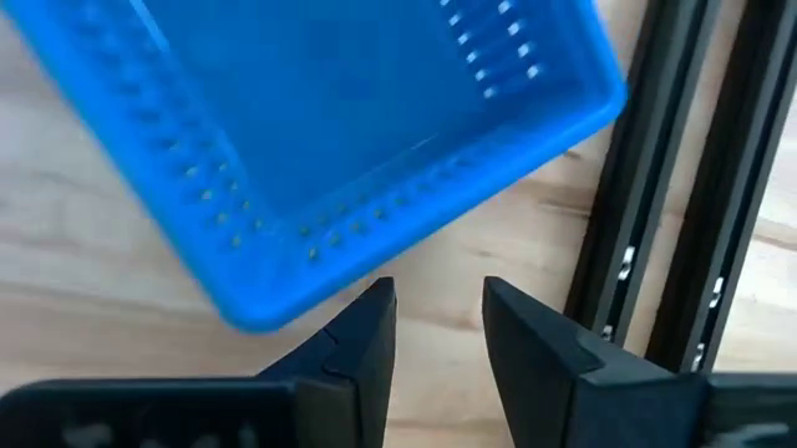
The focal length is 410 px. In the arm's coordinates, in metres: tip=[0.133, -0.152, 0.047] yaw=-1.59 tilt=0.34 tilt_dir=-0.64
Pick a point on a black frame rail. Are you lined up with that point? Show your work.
Black frame rail: pixel (742, 138)
Where the gripper would land: (397, 255)
Error right in the picture ≈ 0.174 m
Error up in the picture ≈ 0.054 m
Picture right, in the arm's axes = (cos(yaw), sin(yaw)) = (cos(-1.59), sin(-1.59)) = (-0.019, -1.000)
Picture up, in the arm's axes = (-sin(yaw), cos(yaw)) = (1.000, -0.019)
Move = error right × picture right + error up × picture up = 0.174 × (-0.019, -1.000) + 0.054 × (1.000, -0.019) = (0.051, -0.175) m
Goal = tip + move = (0.133, -0.152) + (0.051, -0.175) = (0.184, -0.327) m
Distance to move = √(0.051² + (-0.175)²) = 0.182 m
Lined up (within 0.02 m)? 0.182 ≥ 0.02, so no
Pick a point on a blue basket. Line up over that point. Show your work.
Blue basket: pixel (311, 123)
Where the gripper would land: (397, 255)
Error right in the picture ≈ -0.035 m
Error up in the picture ≈ 0.054 m
Picture right, in the arm's axes = (cos(yaw), sin(yaw)) = (cos(-1.59), sin(-1.59)) = (-0.019, -1.000)
Picture up, in the arm's axes = (-sin(yaw), cos(yaw)) = (1.000, -0.019)
Move = error right × picture right + error up × picture up = -0.035 × (-0.019, -1.000) + 0.054 × (1.000, -0.019) = (0.055, 0.034) m
Goal = tip + move = (0.133, -0.152) + (0.055, 0.034) = (0.188, -0.118) m
Distance to move = √(0.055² + 0.034²) = 0.065 m
Already lined up (within 0.02 m)? 0.065 ≥ 0.02, so no
